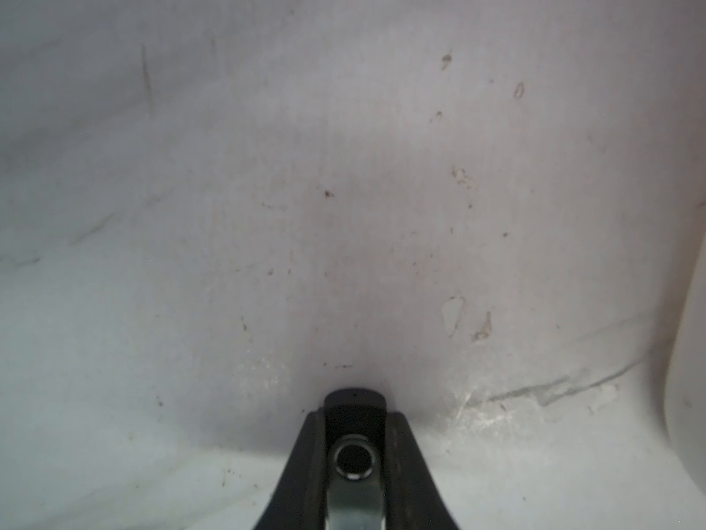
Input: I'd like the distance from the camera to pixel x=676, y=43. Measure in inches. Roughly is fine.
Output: 3
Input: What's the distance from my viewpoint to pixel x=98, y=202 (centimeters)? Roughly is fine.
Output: 9
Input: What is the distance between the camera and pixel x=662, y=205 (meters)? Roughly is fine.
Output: 0.08
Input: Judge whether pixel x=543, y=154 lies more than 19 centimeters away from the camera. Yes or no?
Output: No
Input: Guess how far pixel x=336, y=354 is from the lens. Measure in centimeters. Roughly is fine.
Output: 9
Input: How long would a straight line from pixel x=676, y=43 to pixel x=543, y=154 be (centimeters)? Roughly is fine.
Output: 4
